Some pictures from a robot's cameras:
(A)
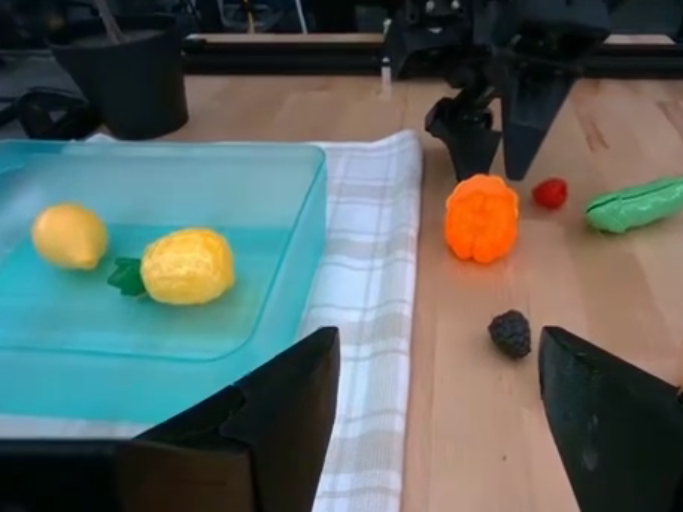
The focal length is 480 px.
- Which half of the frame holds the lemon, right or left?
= left
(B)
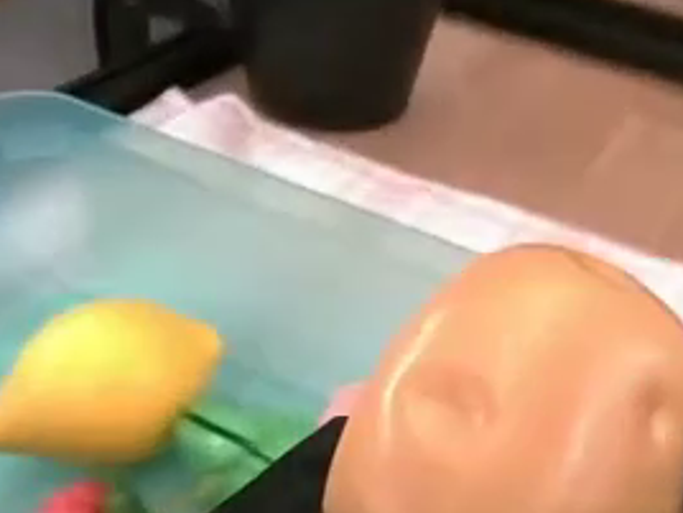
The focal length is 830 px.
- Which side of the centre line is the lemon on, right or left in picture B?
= left
